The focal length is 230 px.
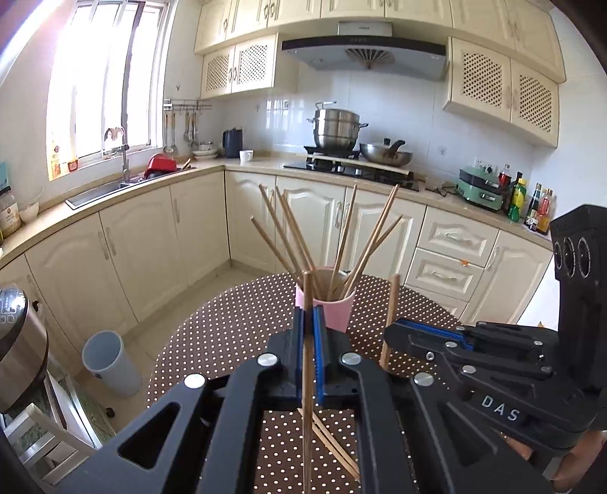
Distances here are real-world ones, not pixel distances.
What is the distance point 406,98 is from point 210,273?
1682mm

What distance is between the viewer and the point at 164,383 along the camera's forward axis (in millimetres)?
249

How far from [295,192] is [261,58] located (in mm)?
964

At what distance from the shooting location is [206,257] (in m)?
1.39

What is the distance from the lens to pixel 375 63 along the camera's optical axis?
94.9 cm

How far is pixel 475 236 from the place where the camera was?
0.85 m

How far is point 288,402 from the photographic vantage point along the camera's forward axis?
6.5 cm

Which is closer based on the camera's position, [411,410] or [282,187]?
[411,410]

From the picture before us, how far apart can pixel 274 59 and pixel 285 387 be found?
5.236ft

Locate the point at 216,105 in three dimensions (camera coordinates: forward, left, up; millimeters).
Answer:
(1565, 741, 1244)

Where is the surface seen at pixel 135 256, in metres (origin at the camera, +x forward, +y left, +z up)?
(0.909, 0.817, -0.008)

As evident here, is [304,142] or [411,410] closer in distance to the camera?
[411,410]

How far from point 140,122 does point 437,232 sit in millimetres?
1979

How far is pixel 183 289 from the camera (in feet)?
4.16

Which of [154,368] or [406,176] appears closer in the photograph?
[154,368]

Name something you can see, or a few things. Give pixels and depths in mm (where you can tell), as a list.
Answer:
- tall shiny steel pot [337,129]: 1109 mm
- grey wok [385,154]: 1041 mm
- pale blue plastic bin [108,362]

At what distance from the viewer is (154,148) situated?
4.245 ft

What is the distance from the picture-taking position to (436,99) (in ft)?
3.35
